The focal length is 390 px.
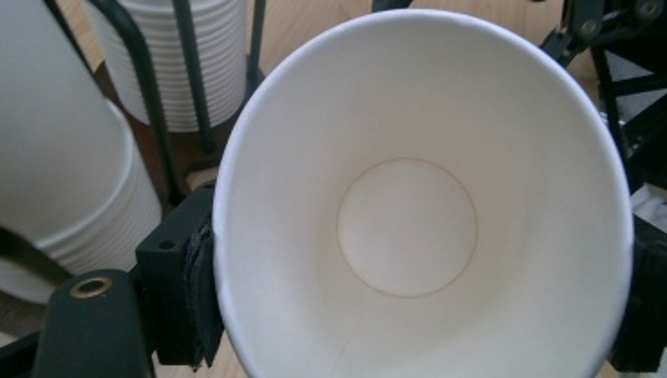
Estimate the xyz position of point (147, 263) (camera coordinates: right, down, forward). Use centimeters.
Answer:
(-2.9, 1.2, 6.3)

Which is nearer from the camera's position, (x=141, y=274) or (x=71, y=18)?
(x=141, y=274)

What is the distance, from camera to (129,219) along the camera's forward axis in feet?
0.541

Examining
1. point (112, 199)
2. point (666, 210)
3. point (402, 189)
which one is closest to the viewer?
point (402, 189)

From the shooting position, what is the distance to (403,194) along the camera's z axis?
11.2cm

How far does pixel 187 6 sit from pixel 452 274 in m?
0.136

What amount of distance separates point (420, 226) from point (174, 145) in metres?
0.173

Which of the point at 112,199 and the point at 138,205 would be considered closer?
the point at 112,199

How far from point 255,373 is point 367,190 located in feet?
0.201

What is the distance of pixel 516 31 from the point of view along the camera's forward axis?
1.252ft

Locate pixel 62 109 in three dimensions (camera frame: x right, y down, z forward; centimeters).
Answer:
(-7.7, -2.3, 11.5)

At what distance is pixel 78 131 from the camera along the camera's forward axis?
0.123 meters

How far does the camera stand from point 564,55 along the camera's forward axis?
0.567 ft

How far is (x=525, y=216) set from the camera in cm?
8.5

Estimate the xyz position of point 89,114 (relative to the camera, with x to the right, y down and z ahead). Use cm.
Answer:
(-7.7, -2.3, 12.7)

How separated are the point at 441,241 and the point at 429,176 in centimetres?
1.9

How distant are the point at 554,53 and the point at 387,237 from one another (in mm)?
122

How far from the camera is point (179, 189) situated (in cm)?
20.8

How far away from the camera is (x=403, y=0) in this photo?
201mm

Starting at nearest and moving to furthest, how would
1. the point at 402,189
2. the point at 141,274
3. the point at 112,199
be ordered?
1. the point at 141,274
2. the point at 402,189
3. the point at 112,199

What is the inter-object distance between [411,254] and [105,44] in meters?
0.181

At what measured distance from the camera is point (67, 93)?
0.116 m

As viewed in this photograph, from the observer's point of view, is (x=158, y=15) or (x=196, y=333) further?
(x=158, y=15)
